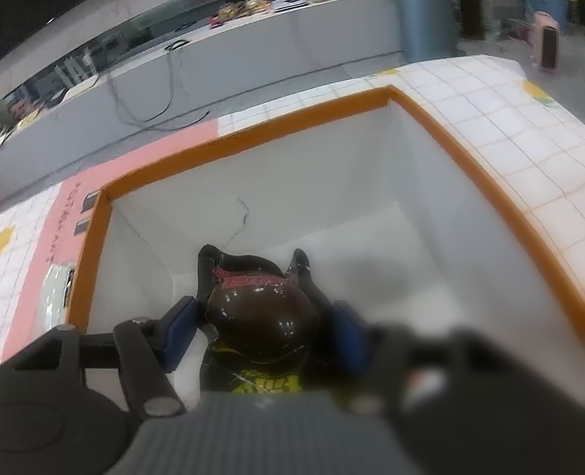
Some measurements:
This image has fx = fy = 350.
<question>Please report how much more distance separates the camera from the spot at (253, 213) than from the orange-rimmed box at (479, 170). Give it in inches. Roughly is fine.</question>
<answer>roughly 4 inches</answer>
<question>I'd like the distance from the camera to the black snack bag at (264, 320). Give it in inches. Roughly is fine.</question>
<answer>roughly 4 inches</answer>
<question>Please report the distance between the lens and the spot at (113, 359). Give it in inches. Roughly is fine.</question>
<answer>roughly 3 inches</answer>
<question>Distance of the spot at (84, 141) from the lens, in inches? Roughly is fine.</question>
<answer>roughly 56 inches</answer>
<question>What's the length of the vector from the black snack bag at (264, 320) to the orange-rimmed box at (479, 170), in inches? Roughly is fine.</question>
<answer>roughly 4 inches</answer>
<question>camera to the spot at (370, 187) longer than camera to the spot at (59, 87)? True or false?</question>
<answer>false</answer>
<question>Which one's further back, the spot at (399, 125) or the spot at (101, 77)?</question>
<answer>the spot at (101, 77)</answer>
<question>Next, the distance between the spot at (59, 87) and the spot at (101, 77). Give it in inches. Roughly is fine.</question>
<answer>roughly 14 inches</answer>
